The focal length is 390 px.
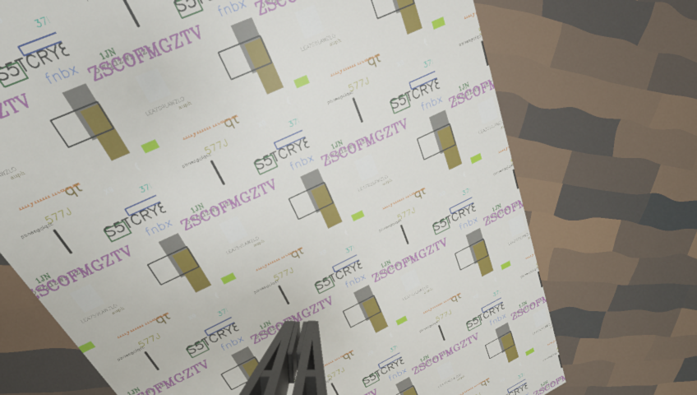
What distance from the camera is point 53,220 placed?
14.5cm

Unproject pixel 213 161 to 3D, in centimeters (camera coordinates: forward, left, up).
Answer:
(15.5, 5.4, 1.4)

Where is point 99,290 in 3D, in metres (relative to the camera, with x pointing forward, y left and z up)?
(0.156, 0.101, -0.038)

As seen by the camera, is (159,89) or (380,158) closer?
(159,89)

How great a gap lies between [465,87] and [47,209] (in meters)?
0.18

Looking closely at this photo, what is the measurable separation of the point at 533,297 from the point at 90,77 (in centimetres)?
23.3

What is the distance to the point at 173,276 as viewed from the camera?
0.16 metres

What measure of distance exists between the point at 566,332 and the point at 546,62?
0.16 metres

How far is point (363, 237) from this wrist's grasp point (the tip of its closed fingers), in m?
0.06

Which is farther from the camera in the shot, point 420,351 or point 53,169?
point 420,351

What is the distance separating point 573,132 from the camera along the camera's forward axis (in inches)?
7.69

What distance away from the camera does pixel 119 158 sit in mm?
146

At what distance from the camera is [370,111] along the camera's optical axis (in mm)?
165

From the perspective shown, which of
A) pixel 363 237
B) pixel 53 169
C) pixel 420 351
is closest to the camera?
pixel 53 169

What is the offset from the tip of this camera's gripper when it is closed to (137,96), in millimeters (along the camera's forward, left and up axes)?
(3, 61, 86)

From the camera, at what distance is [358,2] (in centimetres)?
15.3

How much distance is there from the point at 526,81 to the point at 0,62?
206 millimetres

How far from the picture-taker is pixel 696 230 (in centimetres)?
23.8

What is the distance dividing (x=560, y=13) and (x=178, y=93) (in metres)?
0.17

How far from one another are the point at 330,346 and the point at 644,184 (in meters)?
0.19

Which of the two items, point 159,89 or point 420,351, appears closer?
point 159,89

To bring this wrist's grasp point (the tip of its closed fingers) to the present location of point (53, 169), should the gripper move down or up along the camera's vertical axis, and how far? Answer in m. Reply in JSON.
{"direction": "up", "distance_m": 0.060}

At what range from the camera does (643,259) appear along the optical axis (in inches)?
9.15

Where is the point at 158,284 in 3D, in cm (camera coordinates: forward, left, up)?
(16.2, 8.0, -3.6)

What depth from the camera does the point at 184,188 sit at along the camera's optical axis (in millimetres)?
154

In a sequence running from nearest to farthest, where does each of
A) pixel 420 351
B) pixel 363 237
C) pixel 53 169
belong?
pixel 53 169
pixel 363 237
pixel 420 351

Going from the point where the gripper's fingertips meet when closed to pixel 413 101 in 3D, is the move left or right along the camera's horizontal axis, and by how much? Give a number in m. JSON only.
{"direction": "right", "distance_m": 0.045}
